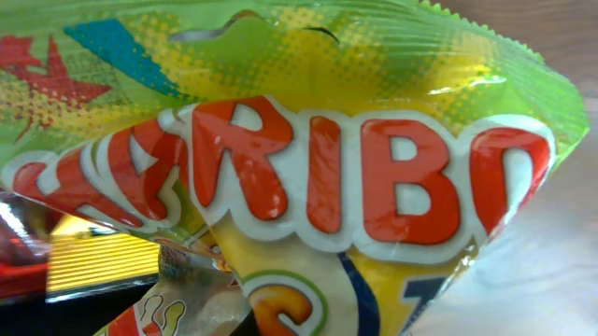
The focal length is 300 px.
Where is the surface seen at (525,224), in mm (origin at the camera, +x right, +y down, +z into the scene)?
(273, 69, 366)

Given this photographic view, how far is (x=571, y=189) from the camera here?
1.300 ft

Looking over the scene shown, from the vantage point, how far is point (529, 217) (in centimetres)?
36.7

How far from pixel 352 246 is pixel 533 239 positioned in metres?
0.436

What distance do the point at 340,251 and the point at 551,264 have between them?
20.05 inches

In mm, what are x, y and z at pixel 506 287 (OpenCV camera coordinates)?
(260, 150, 380)

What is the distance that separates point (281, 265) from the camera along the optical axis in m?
0.061

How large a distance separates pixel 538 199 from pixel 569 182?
67mm

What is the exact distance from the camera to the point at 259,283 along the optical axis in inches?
2.41

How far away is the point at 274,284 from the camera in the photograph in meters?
0.061

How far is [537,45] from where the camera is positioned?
0.302 meters

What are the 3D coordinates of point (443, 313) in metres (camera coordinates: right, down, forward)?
(0.157, 0.160, 0.333)

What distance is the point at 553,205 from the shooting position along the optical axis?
38.7 cm

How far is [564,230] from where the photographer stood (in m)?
0.413

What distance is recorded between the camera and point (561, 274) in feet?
1.442

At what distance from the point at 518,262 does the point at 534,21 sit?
0.280 meters
